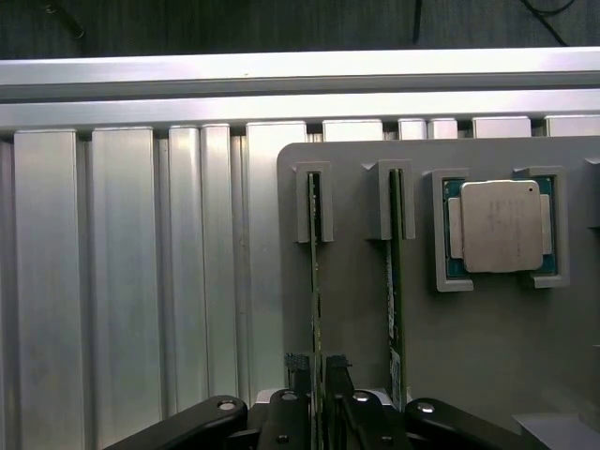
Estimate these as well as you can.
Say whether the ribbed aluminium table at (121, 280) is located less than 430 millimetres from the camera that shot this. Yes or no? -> yes
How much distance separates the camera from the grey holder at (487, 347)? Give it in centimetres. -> Depth: 18.4 centimetres.
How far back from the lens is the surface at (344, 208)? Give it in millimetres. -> The camera is 184 millimetres from the surface at (344, 208).
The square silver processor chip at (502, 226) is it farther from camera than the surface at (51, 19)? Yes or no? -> no
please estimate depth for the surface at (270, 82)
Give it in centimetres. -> Maybe 19.4 centimetres.
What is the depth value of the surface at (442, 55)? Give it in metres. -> The camera is 0.196 metres from the surface at (442, 55).
